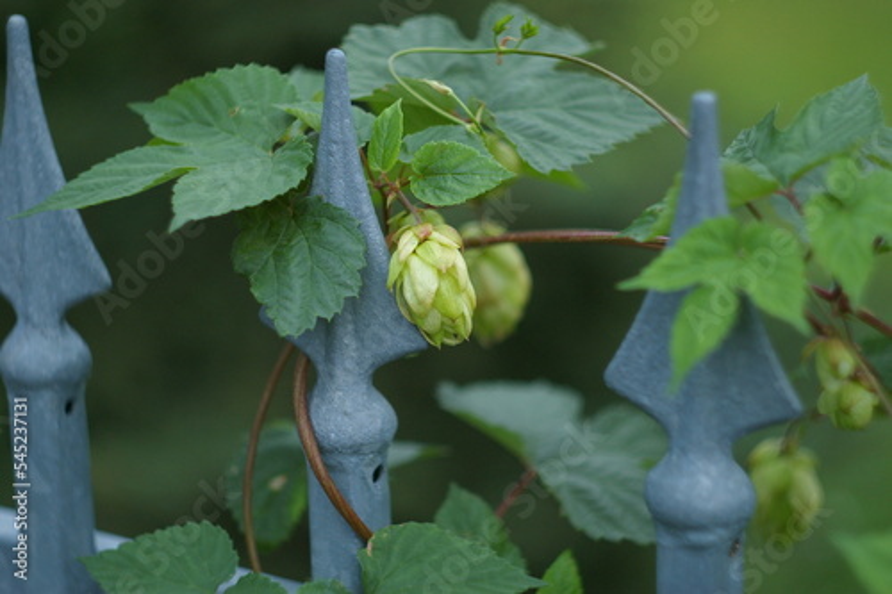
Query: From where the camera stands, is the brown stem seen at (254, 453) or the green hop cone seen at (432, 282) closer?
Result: green hop cone
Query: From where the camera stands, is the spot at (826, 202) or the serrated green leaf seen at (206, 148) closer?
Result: spot at (826, 202)
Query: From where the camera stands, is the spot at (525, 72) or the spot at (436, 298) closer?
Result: spot at (436, 298)
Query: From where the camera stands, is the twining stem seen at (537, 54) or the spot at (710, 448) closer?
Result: spot at (710, 448)
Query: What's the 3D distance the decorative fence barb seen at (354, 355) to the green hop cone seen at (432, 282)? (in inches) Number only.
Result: 1.7
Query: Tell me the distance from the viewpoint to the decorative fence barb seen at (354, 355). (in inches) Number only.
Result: 21.7
